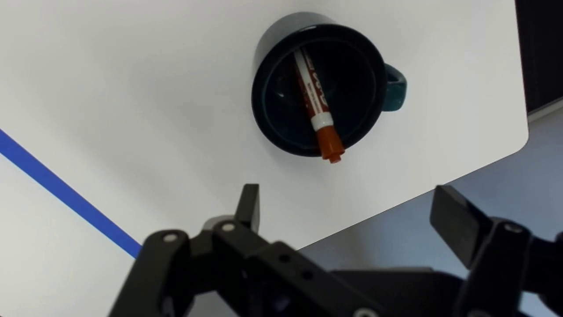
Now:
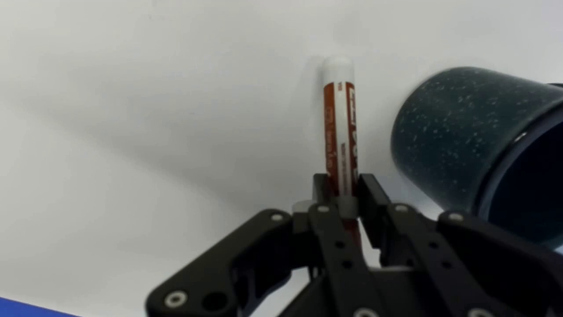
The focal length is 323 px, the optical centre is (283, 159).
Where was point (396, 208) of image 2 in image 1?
on the gripper
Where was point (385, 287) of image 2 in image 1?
on the gripper
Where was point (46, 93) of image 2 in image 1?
out of view
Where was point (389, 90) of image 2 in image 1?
[257, 16]
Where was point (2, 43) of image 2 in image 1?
out of view
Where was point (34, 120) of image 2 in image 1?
out of view
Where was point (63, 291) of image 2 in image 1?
out of view
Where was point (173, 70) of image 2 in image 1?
out of view
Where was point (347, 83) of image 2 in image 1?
out of view
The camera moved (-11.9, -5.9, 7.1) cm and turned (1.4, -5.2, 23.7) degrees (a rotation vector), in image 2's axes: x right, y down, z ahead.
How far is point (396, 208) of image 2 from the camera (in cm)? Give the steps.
In image 1: it moves with the camera, so can't triangulate
Estimated depth ~ 12.7 cm
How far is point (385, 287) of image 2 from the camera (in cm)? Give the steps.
In image 1: it moves with the camera, so can't triangulate
Estimated depth ~ 8.8 cm
